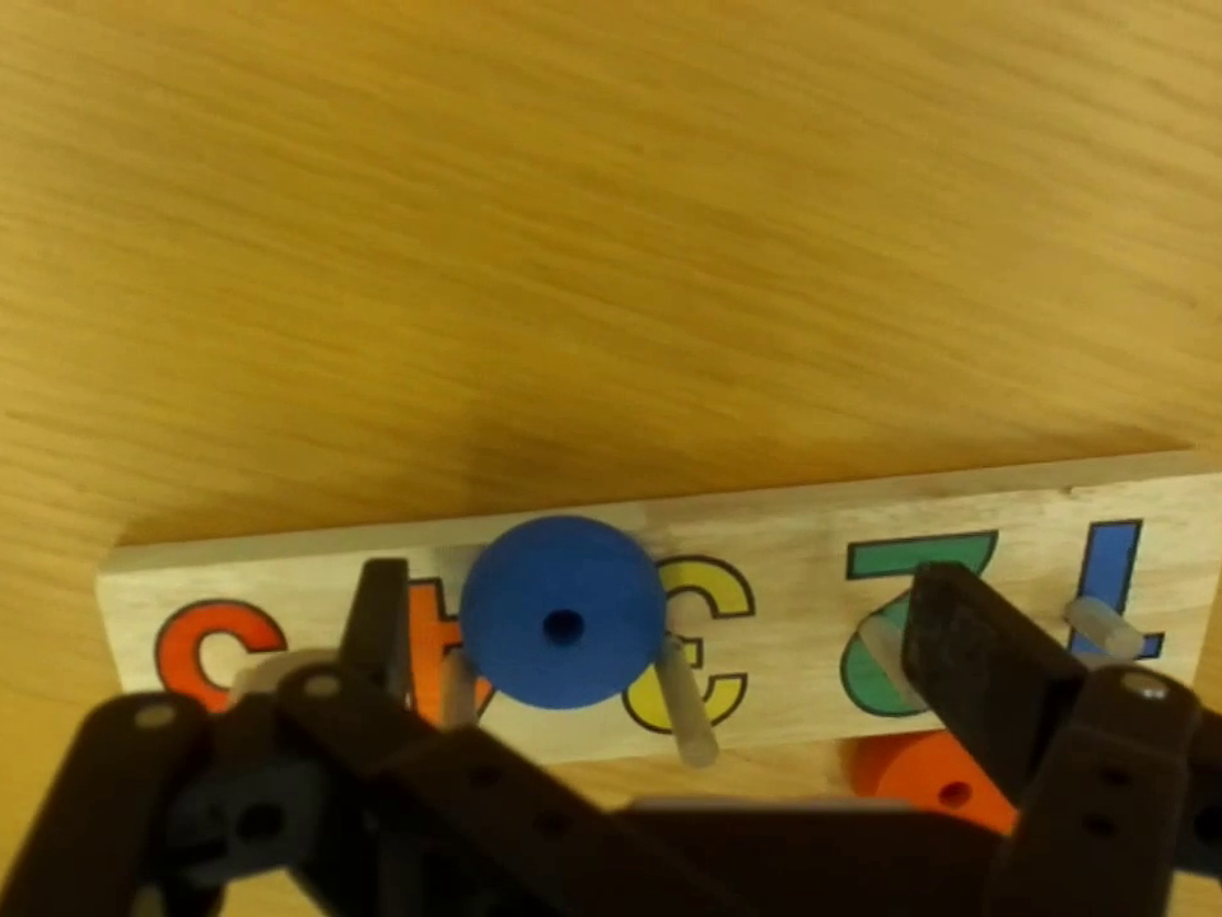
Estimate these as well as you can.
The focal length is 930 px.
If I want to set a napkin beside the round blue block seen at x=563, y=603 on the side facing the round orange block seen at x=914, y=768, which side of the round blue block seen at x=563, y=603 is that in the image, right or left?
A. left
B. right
B. right
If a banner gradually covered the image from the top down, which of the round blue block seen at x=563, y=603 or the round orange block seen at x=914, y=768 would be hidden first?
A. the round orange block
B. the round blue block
B. the round blue block
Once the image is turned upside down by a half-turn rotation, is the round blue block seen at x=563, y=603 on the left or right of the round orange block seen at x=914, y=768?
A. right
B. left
A. right
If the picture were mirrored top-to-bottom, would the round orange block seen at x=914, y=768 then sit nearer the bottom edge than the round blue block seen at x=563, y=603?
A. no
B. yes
A. no
